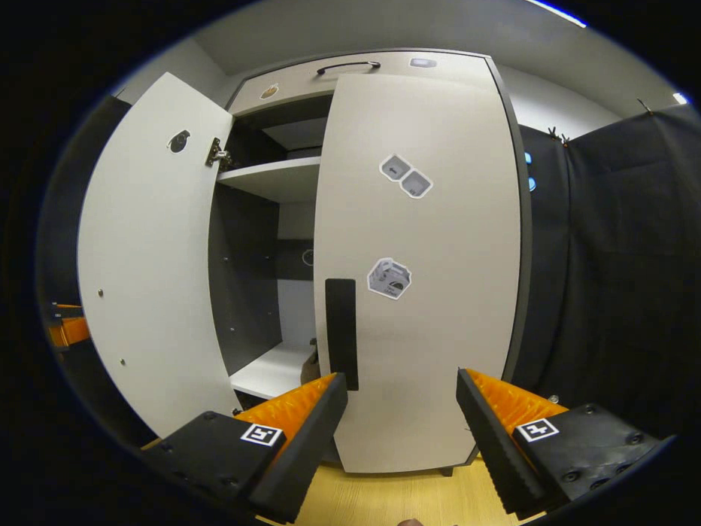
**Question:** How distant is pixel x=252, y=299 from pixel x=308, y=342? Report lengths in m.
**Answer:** 0.230 m

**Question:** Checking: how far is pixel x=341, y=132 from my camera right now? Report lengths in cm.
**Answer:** 29.7 cm

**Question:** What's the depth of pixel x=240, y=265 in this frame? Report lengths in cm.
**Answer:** 49.9 cm

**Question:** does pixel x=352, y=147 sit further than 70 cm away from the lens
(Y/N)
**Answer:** N

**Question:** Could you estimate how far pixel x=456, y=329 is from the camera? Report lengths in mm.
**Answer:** 273 mm

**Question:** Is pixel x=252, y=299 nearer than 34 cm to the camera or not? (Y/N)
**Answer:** N

